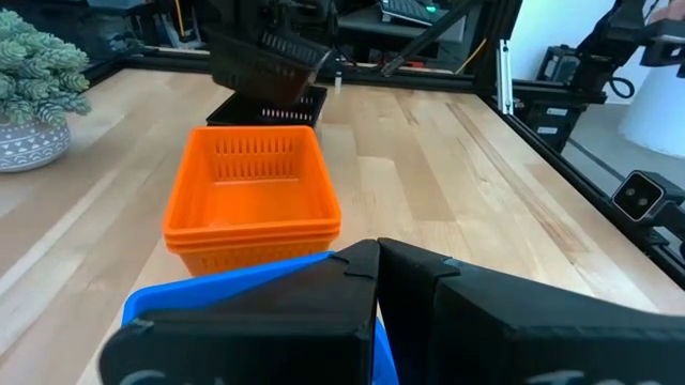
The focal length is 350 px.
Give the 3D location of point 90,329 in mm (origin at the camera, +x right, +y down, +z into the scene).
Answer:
(-175, 92, 235)

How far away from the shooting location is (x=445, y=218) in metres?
0.379

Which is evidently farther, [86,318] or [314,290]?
[86,318]

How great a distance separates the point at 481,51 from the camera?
776 millimetres

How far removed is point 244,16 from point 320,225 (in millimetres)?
277

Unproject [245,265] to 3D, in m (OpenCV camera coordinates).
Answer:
(-0.070, 0.049, 0.244)

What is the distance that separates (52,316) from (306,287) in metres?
0.279

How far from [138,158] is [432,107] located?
0.517 metres

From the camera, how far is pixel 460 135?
1.906ft

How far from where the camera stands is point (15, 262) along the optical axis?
0.277m

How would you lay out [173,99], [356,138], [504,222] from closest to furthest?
[504,222] < [356,138] < [173,99]

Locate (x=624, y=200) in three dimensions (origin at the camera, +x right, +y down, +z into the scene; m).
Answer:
(0.318, 0.005, 0.391)

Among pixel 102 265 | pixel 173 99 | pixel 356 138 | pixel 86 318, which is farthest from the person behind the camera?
pixel 173 99

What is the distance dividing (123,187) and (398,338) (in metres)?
0.390

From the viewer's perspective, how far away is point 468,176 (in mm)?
461

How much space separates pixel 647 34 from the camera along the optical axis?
0.669 metres

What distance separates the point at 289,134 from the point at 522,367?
33.3 centimetres

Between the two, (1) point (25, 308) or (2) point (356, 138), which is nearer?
(1) point (25, 308)

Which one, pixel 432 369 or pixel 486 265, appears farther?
pixel 486 265

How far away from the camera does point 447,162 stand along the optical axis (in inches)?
19.37

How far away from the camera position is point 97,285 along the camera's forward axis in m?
0.267

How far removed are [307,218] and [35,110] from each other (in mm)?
294

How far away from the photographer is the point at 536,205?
16.44 inches
